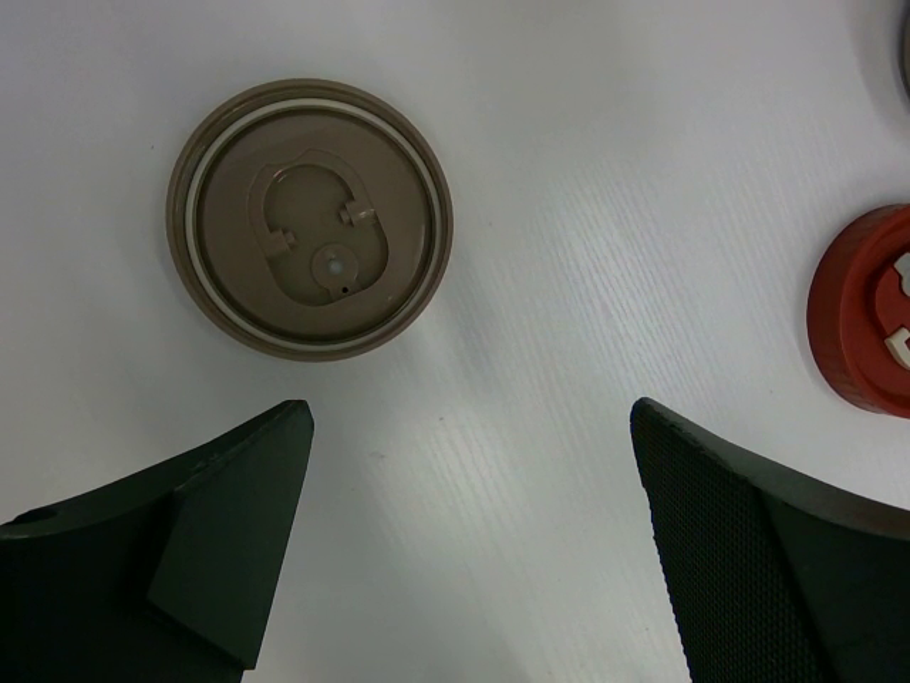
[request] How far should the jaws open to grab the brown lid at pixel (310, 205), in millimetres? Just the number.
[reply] 118
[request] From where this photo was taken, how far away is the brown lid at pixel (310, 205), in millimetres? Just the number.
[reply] 241
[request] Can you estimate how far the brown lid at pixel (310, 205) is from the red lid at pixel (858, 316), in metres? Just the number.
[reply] 0.276
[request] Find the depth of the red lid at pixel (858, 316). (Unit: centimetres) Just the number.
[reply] 28.2
